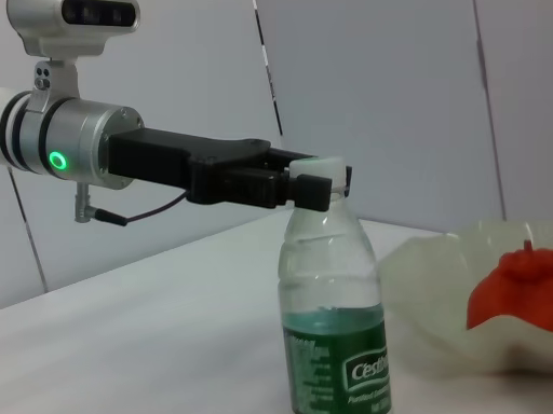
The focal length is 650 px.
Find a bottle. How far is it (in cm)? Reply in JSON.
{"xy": [331, 306], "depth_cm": 34.8}
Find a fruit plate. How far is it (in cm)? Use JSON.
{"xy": [431, 274], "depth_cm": 55.4}
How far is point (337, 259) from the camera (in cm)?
34.9
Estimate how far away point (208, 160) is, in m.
0.367
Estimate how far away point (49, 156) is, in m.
0.430
